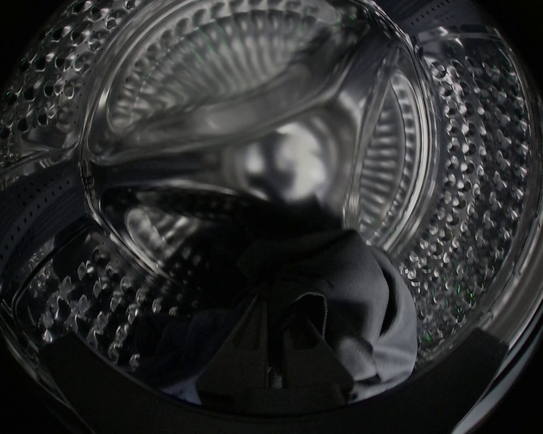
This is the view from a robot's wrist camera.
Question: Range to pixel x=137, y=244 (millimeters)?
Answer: 153 millimeters

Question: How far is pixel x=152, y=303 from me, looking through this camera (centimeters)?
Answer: 15 centimeters

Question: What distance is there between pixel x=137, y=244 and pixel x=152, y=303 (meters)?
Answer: 0.08 meters

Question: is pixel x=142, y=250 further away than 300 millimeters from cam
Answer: No

